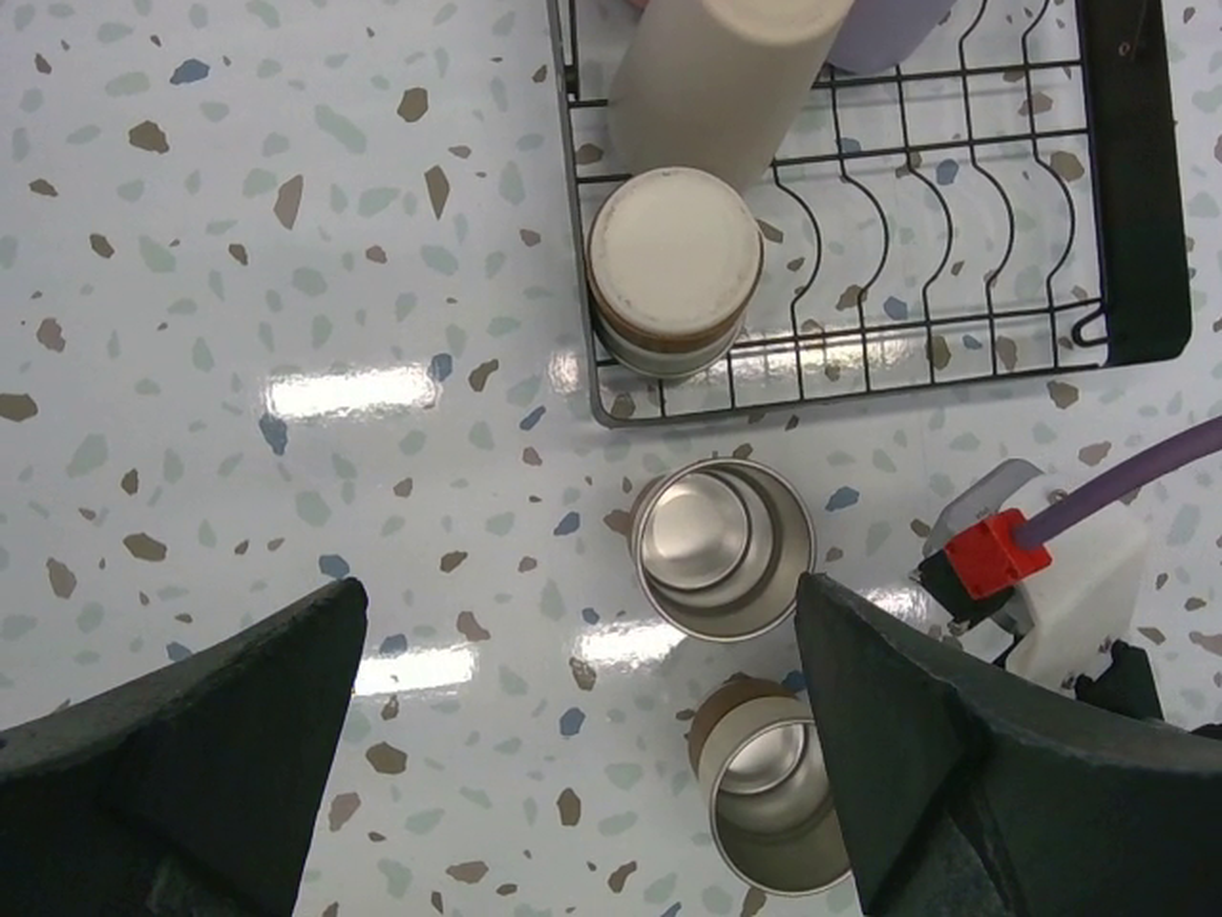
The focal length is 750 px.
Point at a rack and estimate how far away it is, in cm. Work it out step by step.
Position in the image: (969, 211)
Opposite edges: (860, 77), (900, 390)
Size in the image = √((900 - 860)² + (390 - 77)²) = 316 px
Actual size ≈ 16.6 cm
Distance from the camera = focal length × actual size / size in the image = 750 × 16.6 / 316 = 39.4 cm
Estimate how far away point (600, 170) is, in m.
0.386
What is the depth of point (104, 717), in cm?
8.3
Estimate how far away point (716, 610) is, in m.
0.353
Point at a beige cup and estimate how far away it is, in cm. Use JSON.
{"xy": [739, 784], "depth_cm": 39.5}
